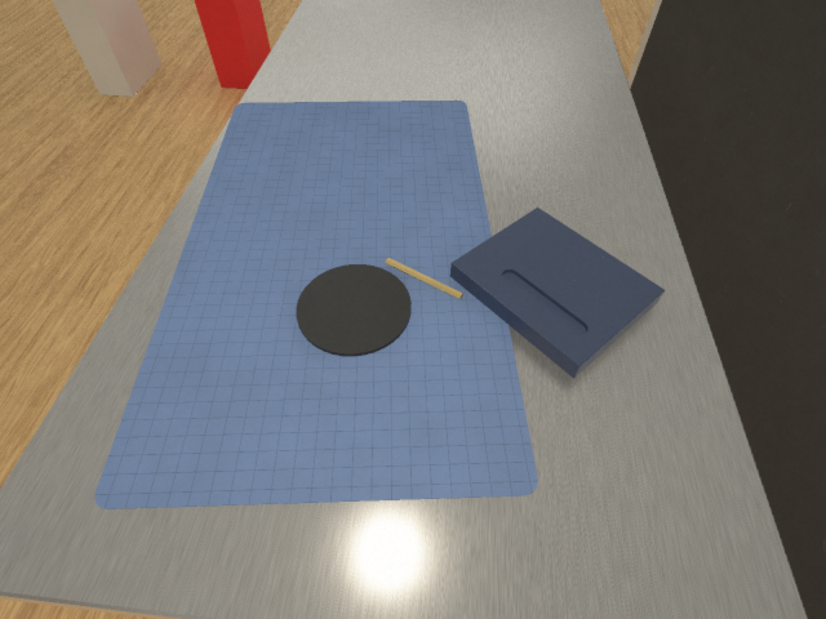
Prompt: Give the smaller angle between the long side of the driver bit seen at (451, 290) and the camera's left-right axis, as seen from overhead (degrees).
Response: 33 deg.

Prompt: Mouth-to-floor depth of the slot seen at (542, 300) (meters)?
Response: 0.004 m.

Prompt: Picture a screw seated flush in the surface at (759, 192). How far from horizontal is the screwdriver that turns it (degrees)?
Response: 0 deg.

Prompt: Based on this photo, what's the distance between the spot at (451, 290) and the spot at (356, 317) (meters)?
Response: 0.085 m.

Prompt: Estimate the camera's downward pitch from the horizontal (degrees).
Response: 52 deg.

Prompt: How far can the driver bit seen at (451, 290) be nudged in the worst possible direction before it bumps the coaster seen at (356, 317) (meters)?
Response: 0.008 m.

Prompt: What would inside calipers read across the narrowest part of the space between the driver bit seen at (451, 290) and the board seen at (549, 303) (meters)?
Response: 0.007 m.

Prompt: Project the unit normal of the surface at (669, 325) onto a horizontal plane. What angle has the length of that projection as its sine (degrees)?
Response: 0 deg.

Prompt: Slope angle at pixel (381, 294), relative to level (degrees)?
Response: 0 deg.

